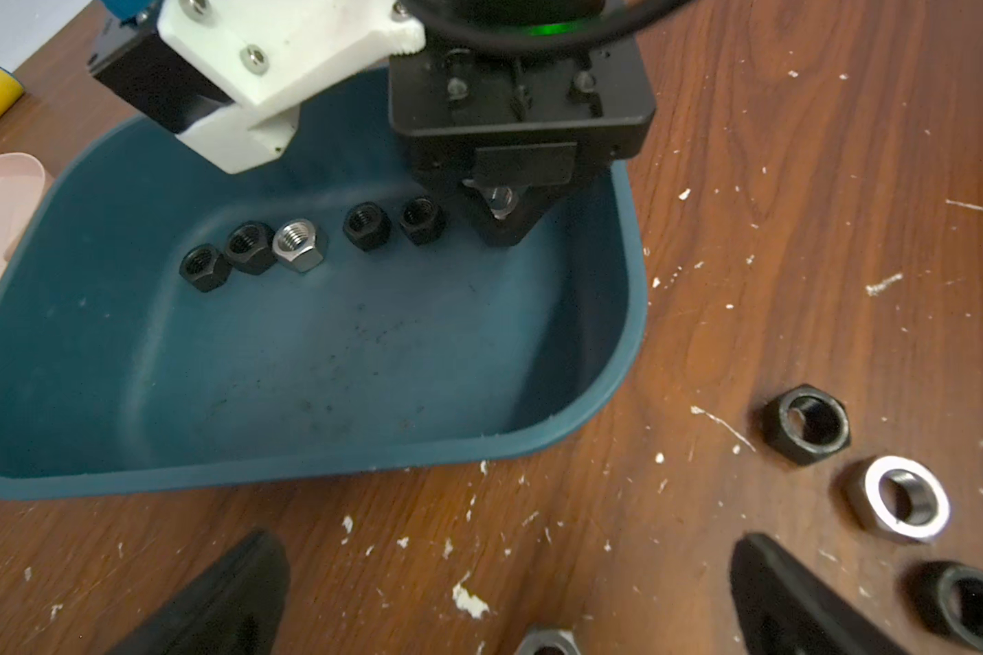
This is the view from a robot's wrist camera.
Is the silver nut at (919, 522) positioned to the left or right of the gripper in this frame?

right

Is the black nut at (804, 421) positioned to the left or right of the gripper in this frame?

right

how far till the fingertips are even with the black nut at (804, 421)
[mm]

approx. 72 millimetres

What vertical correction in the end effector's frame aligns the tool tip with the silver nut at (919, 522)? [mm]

down by 46 millimetres

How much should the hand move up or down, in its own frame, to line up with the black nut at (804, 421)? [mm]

down by 36 millimetres

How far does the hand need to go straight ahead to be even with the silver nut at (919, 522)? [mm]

approx. 39 millimetres

